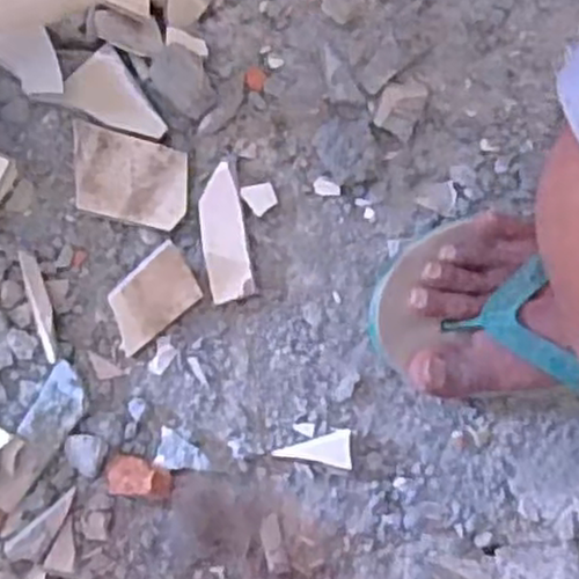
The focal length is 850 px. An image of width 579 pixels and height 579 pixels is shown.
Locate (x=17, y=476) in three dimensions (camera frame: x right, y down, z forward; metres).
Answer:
(-0.166, 0.114, 0.505)

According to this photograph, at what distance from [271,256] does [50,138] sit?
16.8 centimetres

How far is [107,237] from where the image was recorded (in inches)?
21.43

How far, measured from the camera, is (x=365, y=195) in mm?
564

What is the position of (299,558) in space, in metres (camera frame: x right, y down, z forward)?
(0.005, 0.162, 0.522)

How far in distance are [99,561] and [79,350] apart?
12.8 cm

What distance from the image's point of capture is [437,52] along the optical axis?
0.589 m

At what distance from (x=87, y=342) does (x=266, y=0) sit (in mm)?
266

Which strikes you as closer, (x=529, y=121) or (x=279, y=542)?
(x=279, y=542)

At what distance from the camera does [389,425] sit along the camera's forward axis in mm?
541

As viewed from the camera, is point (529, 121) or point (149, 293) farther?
point (529, 121)

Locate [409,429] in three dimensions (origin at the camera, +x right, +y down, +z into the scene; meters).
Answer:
(0.073, 0.086, 0.541)

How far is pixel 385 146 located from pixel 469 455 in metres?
0.204

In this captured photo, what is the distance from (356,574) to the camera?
0.523 meters

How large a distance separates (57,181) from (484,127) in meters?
0.286

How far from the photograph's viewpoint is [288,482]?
52.8 cm

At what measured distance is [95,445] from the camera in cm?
50.9

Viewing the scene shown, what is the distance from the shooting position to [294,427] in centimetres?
53.4

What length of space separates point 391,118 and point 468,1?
0.108 meters

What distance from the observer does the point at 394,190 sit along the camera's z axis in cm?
56.6
